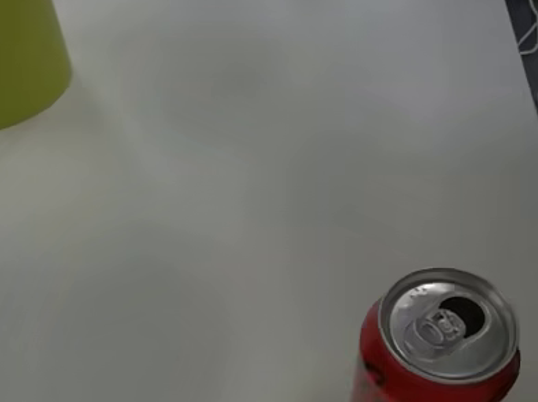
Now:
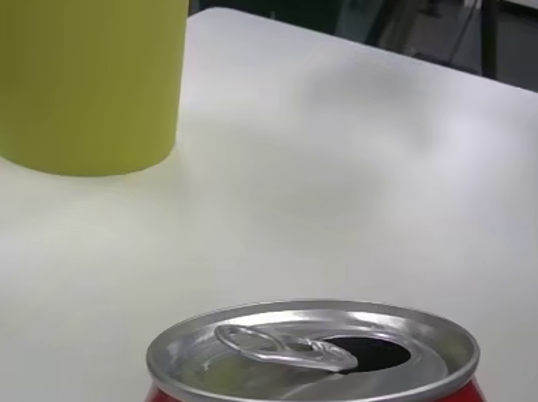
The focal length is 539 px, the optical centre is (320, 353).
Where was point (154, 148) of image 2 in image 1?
[53, 82]
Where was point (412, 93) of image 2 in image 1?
out of view
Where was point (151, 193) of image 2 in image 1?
[67, 129]
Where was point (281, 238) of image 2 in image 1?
[195, 140]
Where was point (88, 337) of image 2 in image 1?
[60, 279]
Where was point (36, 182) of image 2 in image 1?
out of view
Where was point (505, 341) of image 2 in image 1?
[410, 182]
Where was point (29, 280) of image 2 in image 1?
out of view
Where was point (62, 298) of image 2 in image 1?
[27, 253]
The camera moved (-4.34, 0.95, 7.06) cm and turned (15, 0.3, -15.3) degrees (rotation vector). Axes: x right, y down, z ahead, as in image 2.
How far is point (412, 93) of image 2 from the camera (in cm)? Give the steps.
Same point in image 1: out of view, so can't triangulate
Depth by eye ≈ 75.0 cm
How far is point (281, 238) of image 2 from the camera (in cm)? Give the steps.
Same point in image 1: (195, 140)
Lens distortion: small
Without the rotation = (195, 140) rotated by (-15, -0.3, 15.3) degrees = (239, 266)
Shift in x = 239 − 281 = -42 px
Pixels from centre = 239 − 320 = -81 px
Depth = (focal length × move right − pixels from centre × move ahead) ÷ shift = (539 × (-4.34) − (-81) × 7.06) ÷ (-42) = (-2339.26 − (-571.86)) ÷ (-42) = -1767.4 ÷ (-42) = 42.1 cm
